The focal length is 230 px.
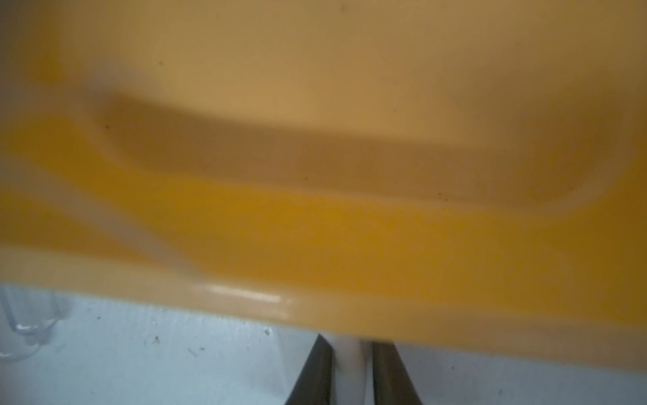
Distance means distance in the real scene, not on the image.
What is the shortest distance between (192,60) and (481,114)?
0.352 feet

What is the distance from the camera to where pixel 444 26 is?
8.0 centimetres

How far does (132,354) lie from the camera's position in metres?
0.106

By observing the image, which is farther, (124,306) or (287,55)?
(124,306)

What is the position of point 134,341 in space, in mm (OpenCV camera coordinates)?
(-95, 57, 105)

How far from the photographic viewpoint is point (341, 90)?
82mm

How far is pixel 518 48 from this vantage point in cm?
7.9

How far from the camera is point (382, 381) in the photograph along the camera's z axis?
66 millimetres

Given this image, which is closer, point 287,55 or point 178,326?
point 287,55

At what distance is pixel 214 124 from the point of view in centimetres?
8.5

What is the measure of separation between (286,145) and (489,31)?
8.1 cm

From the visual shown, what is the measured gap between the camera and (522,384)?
9.1cm

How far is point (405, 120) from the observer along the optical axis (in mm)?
84

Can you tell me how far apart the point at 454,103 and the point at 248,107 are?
2.99 inches

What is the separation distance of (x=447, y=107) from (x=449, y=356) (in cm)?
9.3

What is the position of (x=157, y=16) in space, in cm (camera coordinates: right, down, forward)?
(-6.5, -6.5, 8.1)

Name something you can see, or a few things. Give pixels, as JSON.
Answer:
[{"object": "white tissue", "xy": [351, 382]}]
